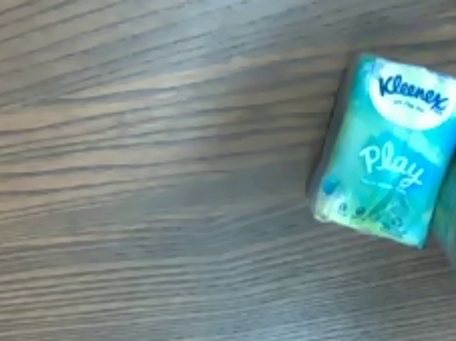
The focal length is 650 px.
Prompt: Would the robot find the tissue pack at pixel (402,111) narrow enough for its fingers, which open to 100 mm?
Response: yes

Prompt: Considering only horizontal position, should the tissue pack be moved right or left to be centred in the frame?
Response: left

